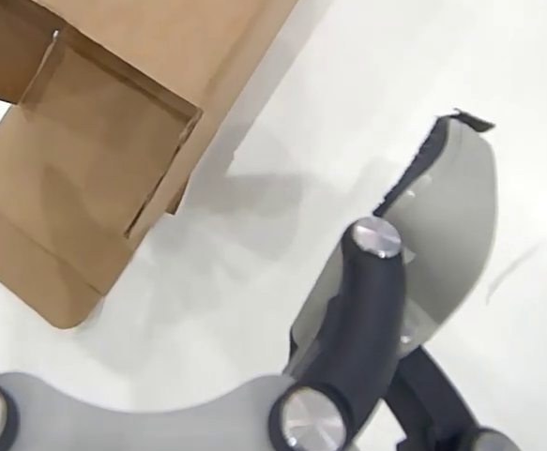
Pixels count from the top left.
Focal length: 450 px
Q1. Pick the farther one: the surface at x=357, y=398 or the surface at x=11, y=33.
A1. the surface at x=11, y=33

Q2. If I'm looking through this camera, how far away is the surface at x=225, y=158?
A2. 18.3 centimetres

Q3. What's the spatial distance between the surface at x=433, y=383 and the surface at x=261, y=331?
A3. 9.9 centimetres

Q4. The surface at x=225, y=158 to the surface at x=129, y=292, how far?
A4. 6.8 centimetres

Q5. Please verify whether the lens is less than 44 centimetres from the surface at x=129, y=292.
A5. yes

